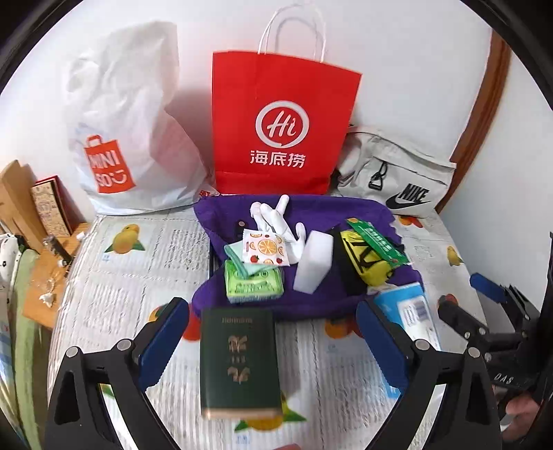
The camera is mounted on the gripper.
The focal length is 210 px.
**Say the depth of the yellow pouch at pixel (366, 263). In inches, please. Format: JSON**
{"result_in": 12.2}

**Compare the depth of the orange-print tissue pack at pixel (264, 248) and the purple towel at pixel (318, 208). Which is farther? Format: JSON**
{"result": "purple towel"}

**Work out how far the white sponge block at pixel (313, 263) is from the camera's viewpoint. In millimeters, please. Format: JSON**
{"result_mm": 245}

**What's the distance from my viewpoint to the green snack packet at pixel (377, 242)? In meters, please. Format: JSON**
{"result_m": 0.328}

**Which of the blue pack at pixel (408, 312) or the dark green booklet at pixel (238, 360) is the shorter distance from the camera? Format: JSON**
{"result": "dark green booklet"}

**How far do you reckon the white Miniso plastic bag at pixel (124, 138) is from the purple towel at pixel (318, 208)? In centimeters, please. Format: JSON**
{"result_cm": 35.1}

